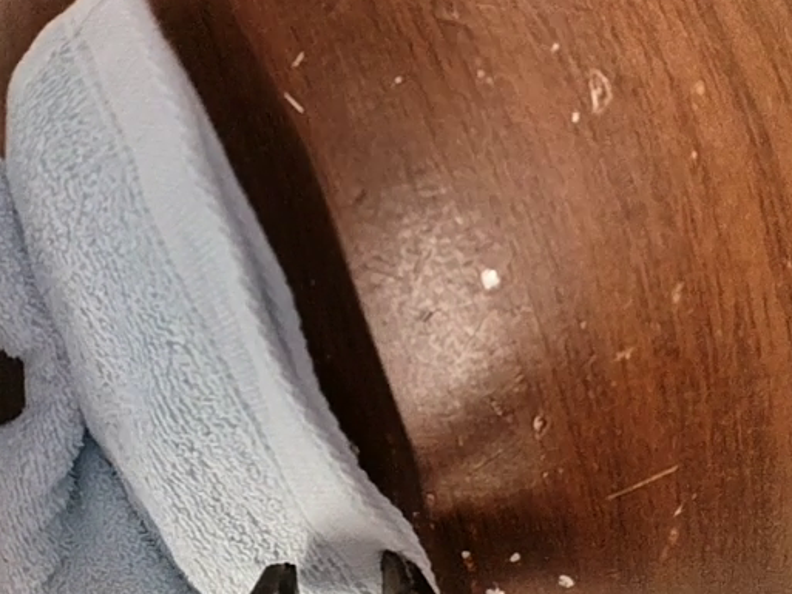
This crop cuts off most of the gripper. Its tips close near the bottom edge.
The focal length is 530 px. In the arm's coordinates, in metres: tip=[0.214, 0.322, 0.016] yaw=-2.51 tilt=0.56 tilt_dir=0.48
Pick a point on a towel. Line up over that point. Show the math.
Towel: pixel (91, 591)
Going straight down, the gripper lands at: (343, 587)
Gap right in the image ≈ -0.055 m
Gap up in the image ≈ -0.016 m
Image right, in the arm's axes = (cos(yaw), sin(yaw)) = (cos(-2.51), sin(-2.51)) = (-0.807, -0.590)
Image up, in the arm's axes = (-sin(yaw), cos(yaw)) = (0.590, -0.807)
Move = gap right · image right + gap up · image up = -0.055 · (-0.807, -0.590) + (-0.016) · (0.590, -0.807) = (0.035, 0.045) m
New position = tip + move = (0.214, 0.322) + (0.035, 0.045) = (0.249, 0.367) m
Distance to move = √(0.035² + 0.045²) = 0.057 m
Lined up to begin with (within 0.02 m)? 0.057 ≥ 0.02, so no
